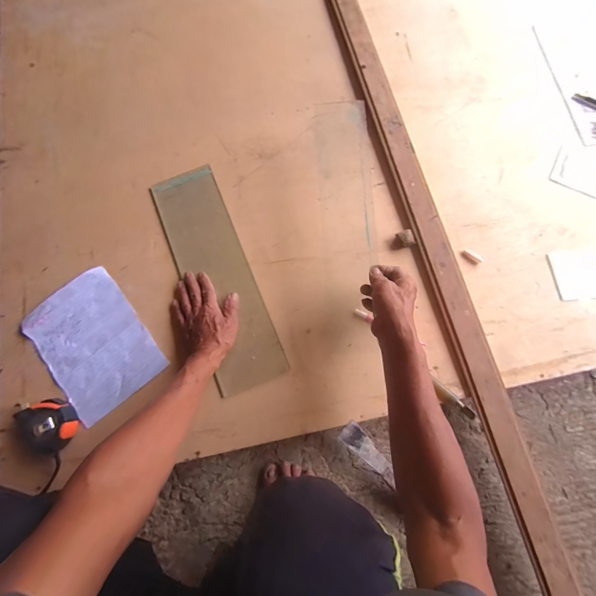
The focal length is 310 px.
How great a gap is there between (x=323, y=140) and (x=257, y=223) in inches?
8.34

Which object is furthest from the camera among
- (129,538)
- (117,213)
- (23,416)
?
(117,213)

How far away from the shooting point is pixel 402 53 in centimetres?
70.4

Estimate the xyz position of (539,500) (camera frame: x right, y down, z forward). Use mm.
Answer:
(372, 312, 479)

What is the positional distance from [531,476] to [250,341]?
1.635 feet

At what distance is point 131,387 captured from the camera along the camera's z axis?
551 millimetres

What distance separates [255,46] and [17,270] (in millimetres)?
694

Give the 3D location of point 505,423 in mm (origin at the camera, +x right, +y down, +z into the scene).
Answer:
(334, 203, 502)

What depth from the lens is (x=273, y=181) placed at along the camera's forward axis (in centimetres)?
64.5

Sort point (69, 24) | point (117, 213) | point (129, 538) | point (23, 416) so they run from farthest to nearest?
1. point (69, 24)
2. point (117, 213)
3. point (23, 416)
4. point (129, 538)

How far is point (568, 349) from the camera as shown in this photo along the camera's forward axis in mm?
542

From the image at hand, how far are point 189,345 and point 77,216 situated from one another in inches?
14.78

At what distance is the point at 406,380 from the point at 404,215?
34.2 cm

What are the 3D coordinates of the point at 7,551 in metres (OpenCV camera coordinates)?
(-0.241, 0.211, 0.259)

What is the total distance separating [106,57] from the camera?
2.331 ft

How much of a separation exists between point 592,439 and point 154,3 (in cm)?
131.3

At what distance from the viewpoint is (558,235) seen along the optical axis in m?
0.589

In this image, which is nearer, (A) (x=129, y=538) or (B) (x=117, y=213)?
(A) (x=129, y=538)

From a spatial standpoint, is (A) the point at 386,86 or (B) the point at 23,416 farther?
(A) the point at 386,86

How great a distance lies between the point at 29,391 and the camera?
562 millimetres

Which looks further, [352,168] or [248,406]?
[352,168]

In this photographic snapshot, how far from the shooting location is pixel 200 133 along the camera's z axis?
26.29 inches

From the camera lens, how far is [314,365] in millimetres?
550
